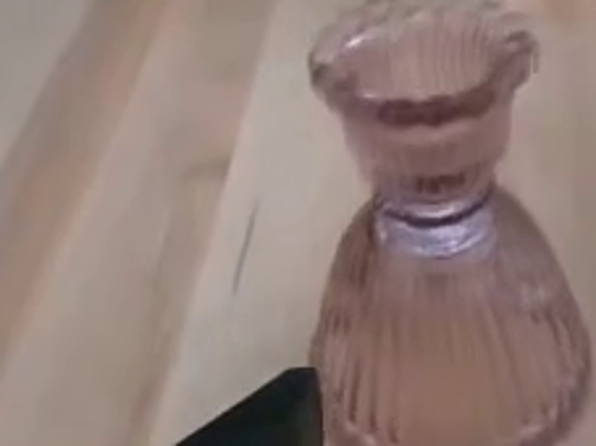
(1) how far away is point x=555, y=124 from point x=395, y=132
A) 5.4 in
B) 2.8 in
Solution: A
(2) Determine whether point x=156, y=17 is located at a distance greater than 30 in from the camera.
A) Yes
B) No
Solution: B
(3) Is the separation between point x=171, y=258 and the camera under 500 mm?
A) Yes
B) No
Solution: A
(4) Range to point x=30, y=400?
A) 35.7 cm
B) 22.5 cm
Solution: B
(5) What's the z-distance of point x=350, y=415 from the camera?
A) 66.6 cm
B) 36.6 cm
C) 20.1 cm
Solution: C
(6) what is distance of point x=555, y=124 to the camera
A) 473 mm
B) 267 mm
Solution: B
